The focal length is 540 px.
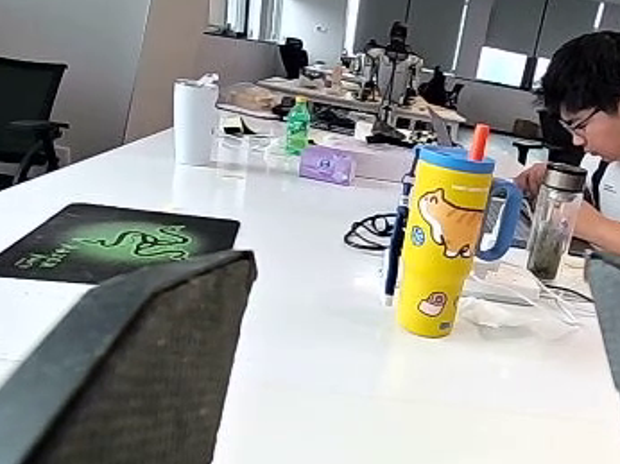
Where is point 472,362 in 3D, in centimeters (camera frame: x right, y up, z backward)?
(16.6, -13.6, -53.9)

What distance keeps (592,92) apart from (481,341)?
64.9cm

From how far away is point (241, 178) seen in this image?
114.2cm

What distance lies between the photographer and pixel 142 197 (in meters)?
0.941

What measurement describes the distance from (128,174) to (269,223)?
1.035ft

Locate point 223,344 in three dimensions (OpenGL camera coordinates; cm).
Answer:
(-1.3, -1.8, -8.9)

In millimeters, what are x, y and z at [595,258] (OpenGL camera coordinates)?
(48, -5, -84)

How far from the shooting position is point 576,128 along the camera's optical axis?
103.0 cm

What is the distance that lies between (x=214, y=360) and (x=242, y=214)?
33.21 inches

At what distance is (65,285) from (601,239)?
87.1 centimetres

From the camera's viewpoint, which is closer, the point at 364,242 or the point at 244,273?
the point at 244,273

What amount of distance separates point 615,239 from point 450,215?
0.590 metres

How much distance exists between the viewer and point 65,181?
37.96 inches

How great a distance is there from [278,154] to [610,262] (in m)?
1.334

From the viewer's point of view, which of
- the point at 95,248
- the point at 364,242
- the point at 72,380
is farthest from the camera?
the point at 364,242

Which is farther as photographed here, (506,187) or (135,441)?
(506,187)

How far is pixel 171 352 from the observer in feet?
0.245

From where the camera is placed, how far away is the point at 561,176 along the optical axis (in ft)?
2.400

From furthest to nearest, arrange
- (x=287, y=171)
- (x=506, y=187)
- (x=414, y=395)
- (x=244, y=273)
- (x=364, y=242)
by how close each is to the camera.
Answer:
(x=287, y=171)
(x=364, y=242)
(x=506, y=187)
(x=414, y=395)
(x=244, y=273)

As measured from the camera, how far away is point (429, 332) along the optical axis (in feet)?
1.907

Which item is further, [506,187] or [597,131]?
[597,131]

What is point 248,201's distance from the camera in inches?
39.21

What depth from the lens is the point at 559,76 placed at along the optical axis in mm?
1005
